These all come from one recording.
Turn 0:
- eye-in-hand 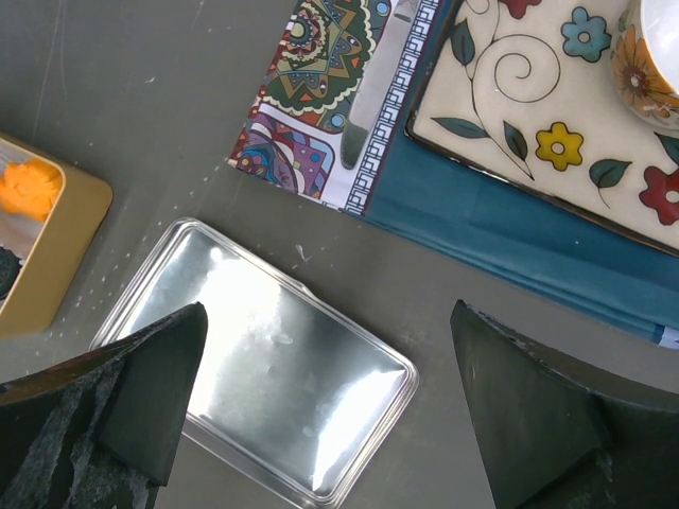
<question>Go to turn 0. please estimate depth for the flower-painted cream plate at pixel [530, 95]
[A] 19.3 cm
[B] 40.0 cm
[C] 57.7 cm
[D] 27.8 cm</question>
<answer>D</answer>
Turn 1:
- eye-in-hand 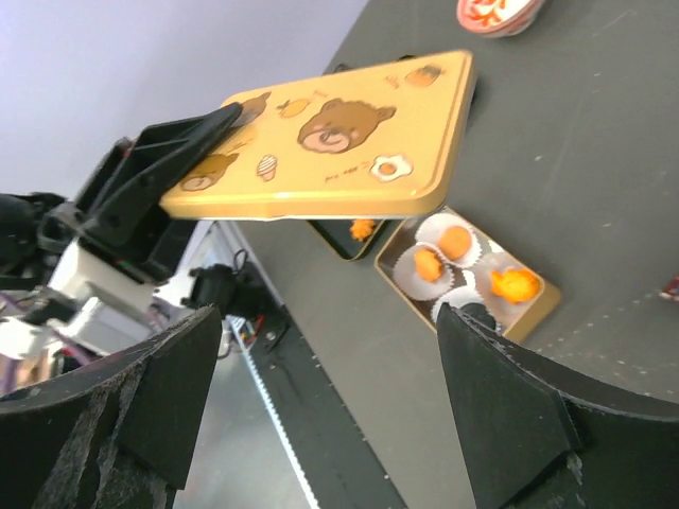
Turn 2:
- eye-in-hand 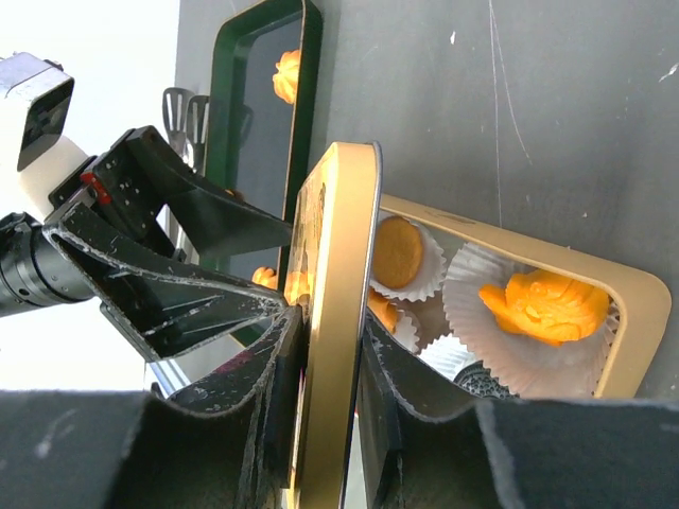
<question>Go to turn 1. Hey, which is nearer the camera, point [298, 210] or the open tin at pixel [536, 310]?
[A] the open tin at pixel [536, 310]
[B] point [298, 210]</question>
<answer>B</answer>
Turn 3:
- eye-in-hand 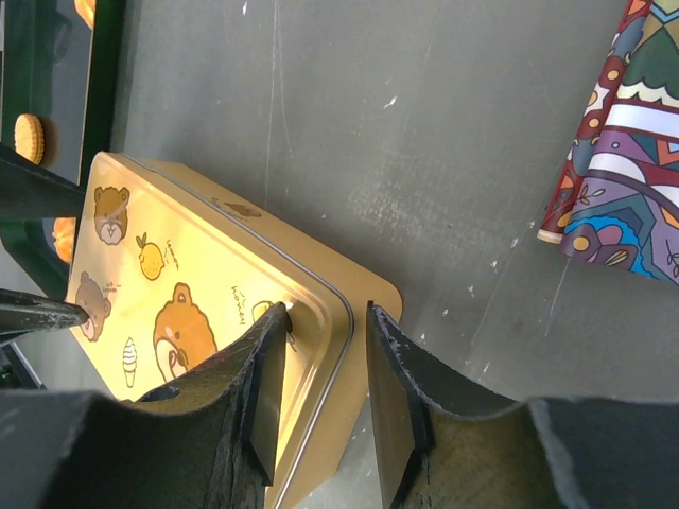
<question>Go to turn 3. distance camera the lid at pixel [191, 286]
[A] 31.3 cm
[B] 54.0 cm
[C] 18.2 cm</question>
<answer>C</answer>
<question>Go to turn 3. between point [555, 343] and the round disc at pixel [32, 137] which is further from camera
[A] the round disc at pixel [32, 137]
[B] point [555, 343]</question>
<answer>A</answer>
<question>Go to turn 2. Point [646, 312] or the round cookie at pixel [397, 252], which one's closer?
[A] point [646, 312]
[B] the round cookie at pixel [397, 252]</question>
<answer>A</answer>
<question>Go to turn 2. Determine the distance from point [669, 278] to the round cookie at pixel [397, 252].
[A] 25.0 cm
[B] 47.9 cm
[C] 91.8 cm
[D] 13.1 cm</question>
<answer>D</answer>
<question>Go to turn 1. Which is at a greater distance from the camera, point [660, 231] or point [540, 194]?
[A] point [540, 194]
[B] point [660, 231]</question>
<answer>A</answer>
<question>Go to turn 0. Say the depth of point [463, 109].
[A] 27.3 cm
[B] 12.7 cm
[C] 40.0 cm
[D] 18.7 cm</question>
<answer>A</answer>
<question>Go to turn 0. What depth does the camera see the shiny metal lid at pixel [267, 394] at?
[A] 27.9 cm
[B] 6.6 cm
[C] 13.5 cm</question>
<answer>A</answer>
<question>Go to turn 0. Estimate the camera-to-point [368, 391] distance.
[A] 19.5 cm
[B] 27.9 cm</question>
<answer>B</answer>
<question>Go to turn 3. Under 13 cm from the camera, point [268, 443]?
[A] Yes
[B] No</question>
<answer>A</answer>
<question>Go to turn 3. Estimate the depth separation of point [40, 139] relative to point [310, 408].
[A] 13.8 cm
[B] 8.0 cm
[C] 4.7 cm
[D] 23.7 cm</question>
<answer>D</answer>
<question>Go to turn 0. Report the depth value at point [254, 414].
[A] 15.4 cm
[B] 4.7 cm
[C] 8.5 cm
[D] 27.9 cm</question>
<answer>D</answer>
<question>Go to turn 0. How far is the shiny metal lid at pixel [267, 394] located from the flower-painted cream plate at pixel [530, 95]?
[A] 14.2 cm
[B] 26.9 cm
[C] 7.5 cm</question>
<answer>B</answer>
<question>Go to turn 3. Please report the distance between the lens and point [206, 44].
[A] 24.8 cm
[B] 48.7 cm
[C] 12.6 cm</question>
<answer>A</answer>
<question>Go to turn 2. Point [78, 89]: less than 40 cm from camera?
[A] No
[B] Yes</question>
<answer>A</answer>
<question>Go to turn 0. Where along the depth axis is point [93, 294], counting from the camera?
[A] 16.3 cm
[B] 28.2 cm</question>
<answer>B</answer>
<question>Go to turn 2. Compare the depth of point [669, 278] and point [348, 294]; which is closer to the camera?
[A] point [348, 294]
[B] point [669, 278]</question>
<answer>A</answer>
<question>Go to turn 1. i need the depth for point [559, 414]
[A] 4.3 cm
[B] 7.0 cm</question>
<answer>B</answer>
